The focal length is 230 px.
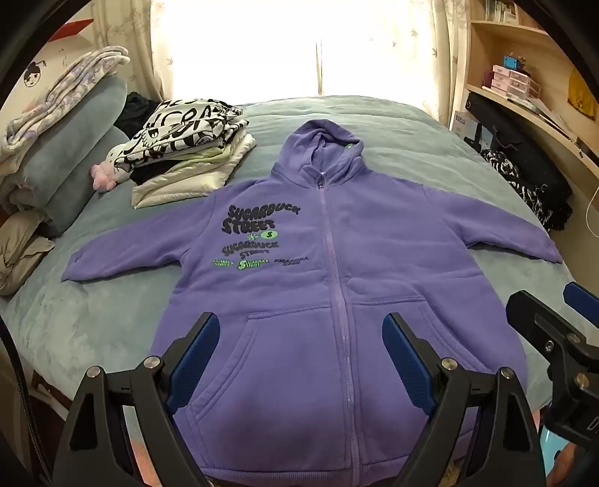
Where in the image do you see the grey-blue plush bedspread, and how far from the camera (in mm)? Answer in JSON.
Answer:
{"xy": [112, 318], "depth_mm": 273}

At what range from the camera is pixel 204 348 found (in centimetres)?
9.1

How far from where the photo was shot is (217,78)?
1.015m

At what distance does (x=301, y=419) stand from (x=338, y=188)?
410 mm

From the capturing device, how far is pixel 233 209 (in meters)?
0.418

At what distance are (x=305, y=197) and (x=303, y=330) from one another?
0.280m

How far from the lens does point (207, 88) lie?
1.054m

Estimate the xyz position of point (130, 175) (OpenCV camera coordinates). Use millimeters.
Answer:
(-424, -199, 441)

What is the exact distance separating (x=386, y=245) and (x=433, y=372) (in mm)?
302

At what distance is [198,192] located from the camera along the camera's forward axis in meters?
0.482

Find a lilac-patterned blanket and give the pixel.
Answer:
[63, 97]

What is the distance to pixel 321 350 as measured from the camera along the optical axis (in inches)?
8.90

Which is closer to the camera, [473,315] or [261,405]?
[261,405]

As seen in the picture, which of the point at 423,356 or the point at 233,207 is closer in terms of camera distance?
the point at 423,356

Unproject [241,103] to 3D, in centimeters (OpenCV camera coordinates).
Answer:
(-34.8, -92.1, 115.6)

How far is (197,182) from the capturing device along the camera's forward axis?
0.477m

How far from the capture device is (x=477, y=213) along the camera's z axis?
38.9 centimetres

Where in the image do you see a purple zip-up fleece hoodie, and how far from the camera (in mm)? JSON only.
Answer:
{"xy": [328, 262], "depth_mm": 327}

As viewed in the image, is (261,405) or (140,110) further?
(140,110)

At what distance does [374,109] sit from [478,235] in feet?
2.773
